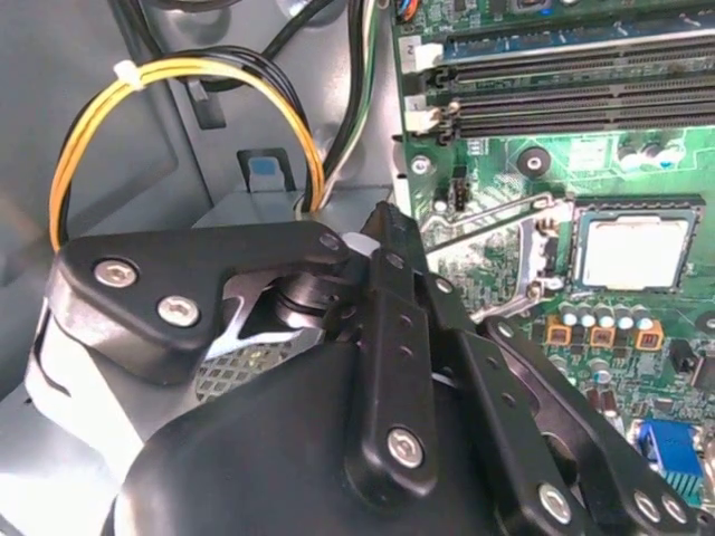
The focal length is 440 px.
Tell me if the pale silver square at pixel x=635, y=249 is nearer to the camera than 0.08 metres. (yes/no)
No.

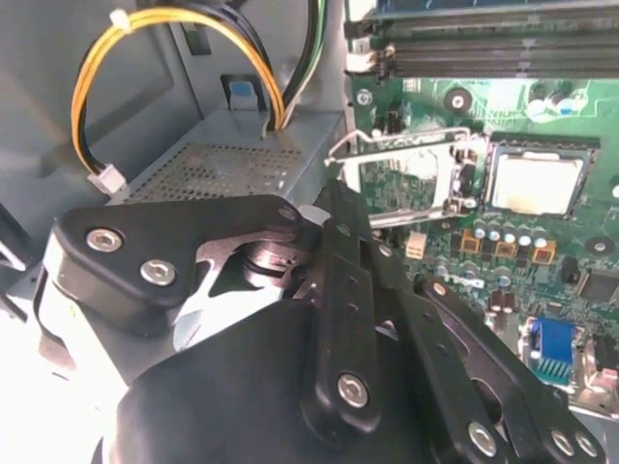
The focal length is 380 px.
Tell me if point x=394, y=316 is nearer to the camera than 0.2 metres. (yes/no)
Yes.

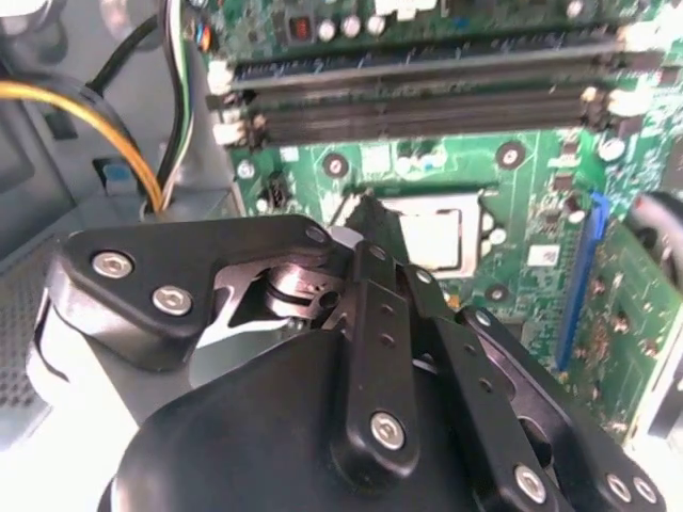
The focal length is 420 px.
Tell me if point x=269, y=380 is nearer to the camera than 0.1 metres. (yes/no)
Yes.

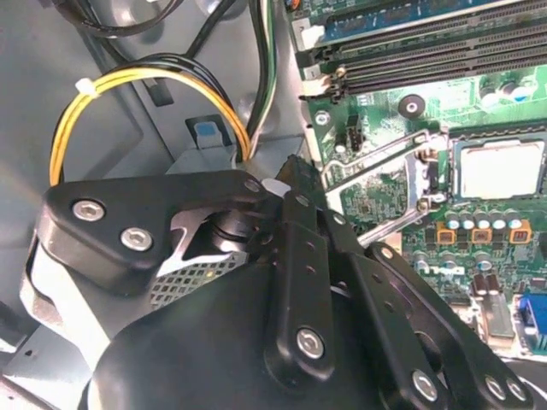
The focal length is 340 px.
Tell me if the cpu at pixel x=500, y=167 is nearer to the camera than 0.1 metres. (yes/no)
No.

